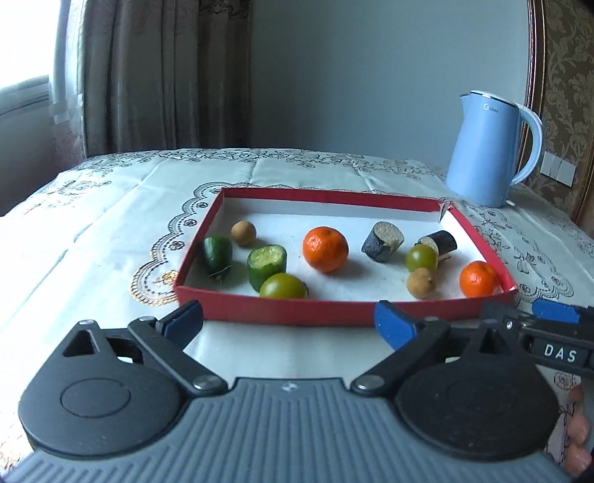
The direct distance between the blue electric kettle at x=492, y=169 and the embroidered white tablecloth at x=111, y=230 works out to sixty-six centimetres.
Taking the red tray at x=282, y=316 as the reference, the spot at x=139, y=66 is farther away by forty-four centimetres.
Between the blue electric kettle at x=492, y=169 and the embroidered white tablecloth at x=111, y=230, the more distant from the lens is the blue electric kettle.
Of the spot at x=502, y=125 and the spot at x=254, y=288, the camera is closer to the spot at x=254, y=288.
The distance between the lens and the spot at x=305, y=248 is twenty-six centimetres.
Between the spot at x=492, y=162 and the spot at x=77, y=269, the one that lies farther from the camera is the spot at x=492, y=162.
